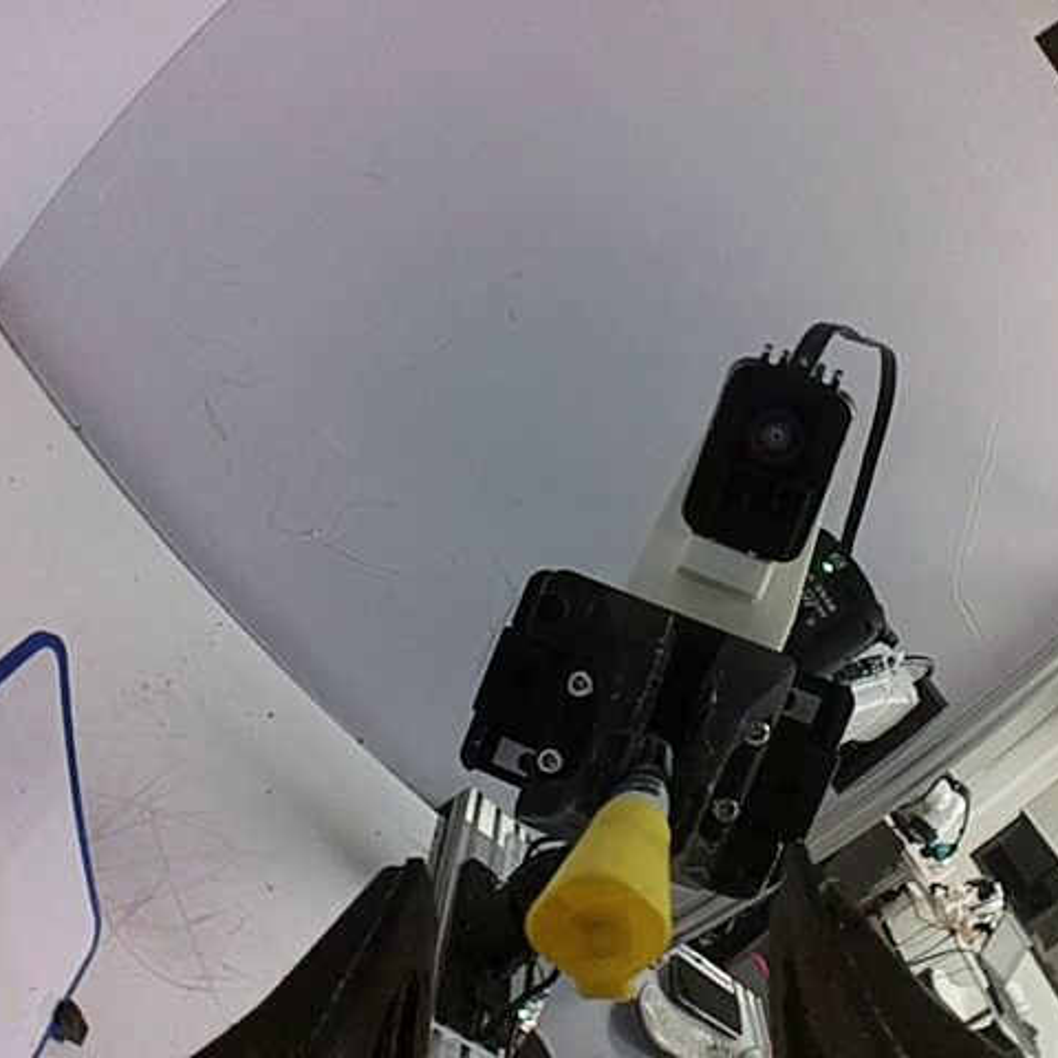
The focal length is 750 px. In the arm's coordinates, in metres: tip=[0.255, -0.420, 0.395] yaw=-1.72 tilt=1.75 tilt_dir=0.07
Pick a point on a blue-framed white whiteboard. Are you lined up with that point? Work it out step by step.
Blue-framed white whiteboard: pixel (7, 871)
Spot straight below the gripper: below the image
Gap right in the image ≈ -0.080 m
Gap up in the image ≈ 0.100 m
Image right, in the arm's axes = (cos(yaw), sin(yaw)) = (cos(-1.72), sin(-1.72)) = (-0.149, -0.989)
Image up, in the arm's axes = (-sin(yaw), cos(yaw)) = (0.989, -0.149)
Move = gap right * image right + gap up * image up = -0.080 * (-0.149, -0.989) + 0.100 * (0.989, -0.149) = (0.111, 0.064) m
Target = tip + move = (0.255, -0.420) + (0.111, 0.064) = (0.366, -0.356) m
Length of the move = sqrt(0.111^2 + 0.064^2) = 0.128 m
Lined up (within 0.02 m)? 0.128 >= 0.02, so no
